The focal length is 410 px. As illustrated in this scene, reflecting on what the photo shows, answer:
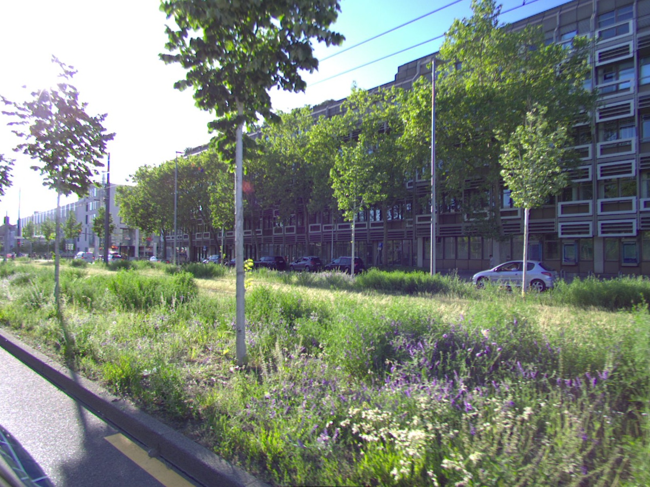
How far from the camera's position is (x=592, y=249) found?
36.8 metres

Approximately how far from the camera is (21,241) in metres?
71.3

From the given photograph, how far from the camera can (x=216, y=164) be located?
5051 cm

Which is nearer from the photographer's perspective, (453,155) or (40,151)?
(40,151)

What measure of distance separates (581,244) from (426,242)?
13.6m

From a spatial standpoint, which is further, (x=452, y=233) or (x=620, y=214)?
(x=452, y=233)

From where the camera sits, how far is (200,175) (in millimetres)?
53986

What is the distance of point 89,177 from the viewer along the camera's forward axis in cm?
1011

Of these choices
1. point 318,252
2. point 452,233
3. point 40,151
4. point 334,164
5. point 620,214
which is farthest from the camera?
point 318,252

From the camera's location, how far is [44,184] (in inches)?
383

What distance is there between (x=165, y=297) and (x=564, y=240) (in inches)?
1253

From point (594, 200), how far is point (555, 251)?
11.2m

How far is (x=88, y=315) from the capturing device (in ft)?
26.8

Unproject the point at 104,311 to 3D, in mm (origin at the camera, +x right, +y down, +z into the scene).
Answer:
(-4973, 1497, 9190)

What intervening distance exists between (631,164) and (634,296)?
79.2ft

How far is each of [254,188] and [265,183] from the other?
6.62 m

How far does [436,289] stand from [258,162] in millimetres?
38590

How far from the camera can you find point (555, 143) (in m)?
12.7

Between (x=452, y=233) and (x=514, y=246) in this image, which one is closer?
(x=514, y=246)

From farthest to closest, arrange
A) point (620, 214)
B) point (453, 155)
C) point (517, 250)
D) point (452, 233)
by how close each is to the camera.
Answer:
point (452, 233)
point (517, 250)
point (620, 214)
point (453, 155)

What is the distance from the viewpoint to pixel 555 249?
3911cm

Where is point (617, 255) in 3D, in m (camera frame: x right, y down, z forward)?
(21.15, 0.84, 29.11)

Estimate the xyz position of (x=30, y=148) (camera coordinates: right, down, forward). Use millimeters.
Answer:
(-6867, -2161, 9514)
